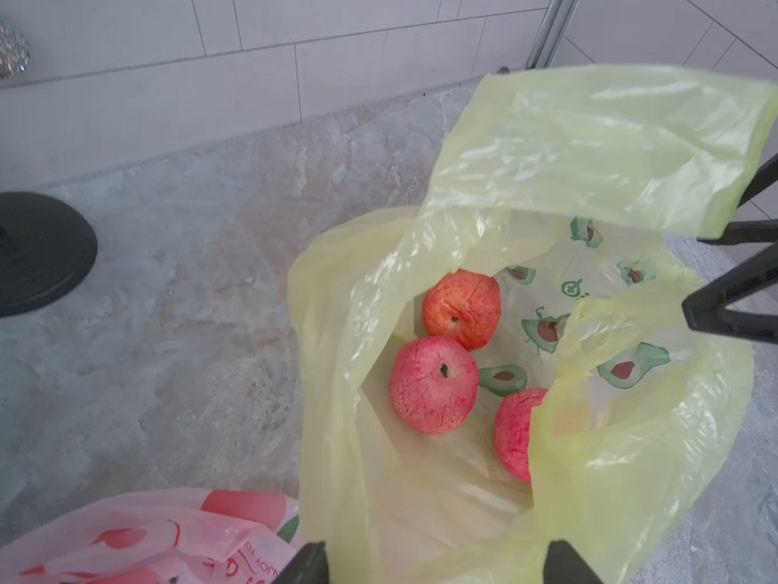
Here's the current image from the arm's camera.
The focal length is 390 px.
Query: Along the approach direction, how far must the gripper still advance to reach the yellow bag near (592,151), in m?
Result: Looks like 0.073 m.
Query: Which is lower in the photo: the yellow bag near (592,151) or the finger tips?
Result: The finger tips are lower in the photo.
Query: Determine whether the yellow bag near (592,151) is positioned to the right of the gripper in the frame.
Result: Yes.
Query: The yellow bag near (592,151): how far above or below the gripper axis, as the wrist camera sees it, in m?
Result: 0.080 m up relative to the gripper axis.
